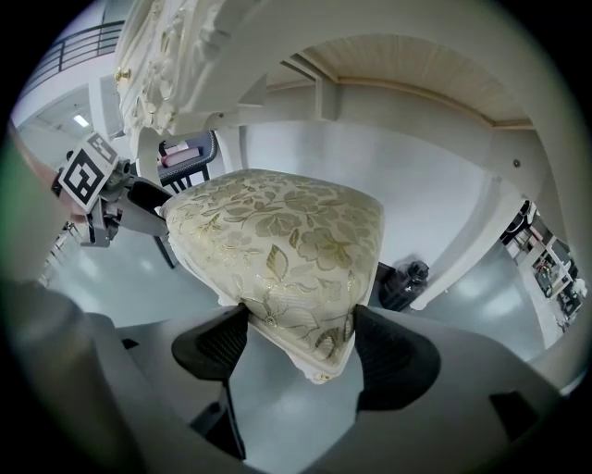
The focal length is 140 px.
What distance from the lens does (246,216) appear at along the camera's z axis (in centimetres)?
11.0

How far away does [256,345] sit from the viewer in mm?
387

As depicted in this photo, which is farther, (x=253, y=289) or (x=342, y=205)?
(x=342, y=205)

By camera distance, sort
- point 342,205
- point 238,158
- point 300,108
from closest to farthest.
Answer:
point 342,205
point 300,108
point 238,158

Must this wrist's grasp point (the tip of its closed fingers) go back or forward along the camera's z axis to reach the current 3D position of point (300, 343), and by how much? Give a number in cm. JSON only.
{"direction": "back", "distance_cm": 3.9}

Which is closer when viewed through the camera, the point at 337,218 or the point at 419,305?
the point at 337,218

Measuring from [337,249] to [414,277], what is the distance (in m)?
0.428

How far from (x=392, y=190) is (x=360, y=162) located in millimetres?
123

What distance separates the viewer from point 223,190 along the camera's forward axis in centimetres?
13.4

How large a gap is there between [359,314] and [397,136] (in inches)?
16.28

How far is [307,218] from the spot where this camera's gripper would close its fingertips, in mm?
70

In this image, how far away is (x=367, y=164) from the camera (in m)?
0.346

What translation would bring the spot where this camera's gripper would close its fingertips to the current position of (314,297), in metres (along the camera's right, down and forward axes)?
(0.016, -0.019, -0.031)

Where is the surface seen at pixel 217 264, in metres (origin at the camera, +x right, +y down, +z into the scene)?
(-0.057, 0.019, 0.090)

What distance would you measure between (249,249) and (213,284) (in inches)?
1.53

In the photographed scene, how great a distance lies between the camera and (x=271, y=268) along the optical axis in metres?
0.085

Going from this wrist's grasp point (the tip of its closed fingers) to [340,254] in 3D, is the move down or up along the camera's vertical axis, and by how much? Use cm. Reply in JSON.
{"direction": "up", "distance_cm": 4.1}

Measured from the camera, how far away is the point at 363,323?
6.8cm

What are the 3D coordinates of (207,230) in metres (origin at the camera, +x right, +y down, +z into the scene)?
(-0.075, -0.006, 0.103)

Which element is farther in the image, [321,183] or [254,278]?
[321,183]

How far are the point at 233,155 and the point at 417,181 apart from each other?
688 mm

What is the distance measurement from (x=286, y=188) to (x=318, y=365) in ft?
0.472

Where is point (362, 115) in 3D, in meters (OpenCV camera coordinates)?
(0.164, -0.315, 0.272)

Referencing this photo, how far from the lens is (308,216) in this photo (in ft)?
0.369

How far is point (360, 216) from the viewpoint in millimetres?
120

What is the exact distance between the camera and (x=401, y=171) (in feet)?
1.002

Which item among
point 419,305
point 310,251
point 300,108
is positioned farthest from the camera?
point 419,305
